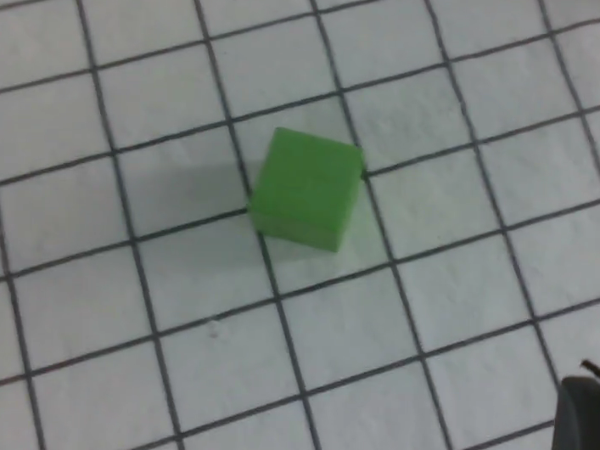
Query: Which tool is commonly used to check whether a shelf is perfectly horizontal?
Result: A spirit level
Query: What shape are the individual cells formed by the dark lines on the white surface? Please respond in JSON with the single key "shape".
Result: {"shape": "square"}
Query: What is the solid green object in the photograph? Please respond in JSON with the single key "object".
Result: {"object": "block"}
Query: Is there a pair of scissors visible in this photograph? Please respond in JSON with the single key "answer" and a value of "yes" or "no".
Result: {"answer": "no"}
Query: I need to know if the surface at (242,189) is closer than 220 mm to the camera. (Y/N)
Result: N.
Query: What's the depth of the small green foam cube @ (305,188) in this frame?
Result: About 283 mm.
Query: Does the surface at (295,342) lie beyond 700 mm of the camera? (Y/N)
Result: N.
